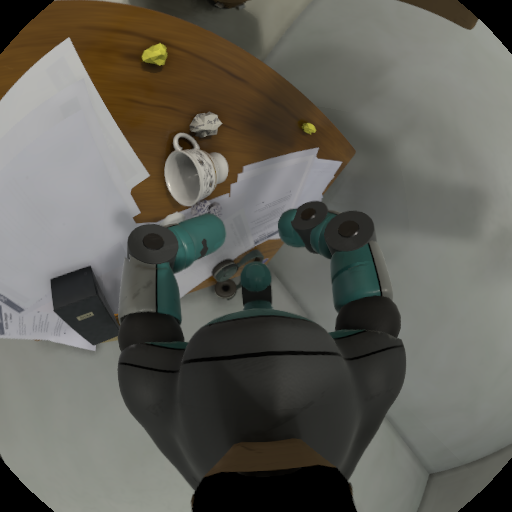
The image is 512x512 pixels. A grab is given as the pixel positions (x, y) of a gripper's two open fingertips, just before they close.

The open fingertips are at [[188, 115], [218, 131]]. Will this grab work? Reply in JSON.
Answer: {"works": true}

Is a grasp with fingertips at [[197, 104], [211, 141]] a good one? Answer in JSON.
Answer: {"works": false, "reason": "blocked"}

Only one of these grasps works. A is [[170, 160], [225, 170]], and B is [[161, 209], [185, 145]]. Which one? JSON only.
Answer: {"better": "A", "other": "misses"}

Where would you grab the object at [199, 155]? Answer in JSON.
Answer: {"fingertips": [[181, 207], [203, 148]]}

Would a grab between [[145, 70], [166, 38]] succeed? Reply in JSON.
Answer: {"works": true}

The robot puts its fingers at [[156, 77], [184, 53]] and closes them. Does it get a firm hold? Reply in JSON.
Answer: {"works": false, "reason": "slips"}

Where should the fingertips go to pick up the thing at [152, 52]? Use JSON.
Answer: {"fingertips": [[153, 35], [155, 75]]}

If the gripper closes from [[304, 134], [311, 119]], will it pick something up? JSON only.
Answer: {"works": true}

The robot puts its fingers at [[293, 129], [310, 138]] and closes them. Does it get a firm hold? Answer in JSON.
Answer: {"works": false, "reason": "slips"}

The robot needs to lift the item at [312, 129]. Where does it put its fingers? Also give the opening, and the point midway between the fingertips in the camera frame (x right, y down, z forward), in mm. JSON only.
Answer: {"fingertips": [[301, 135], [312, 118]], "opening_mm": 42, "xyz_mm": [98, -248, 313]}

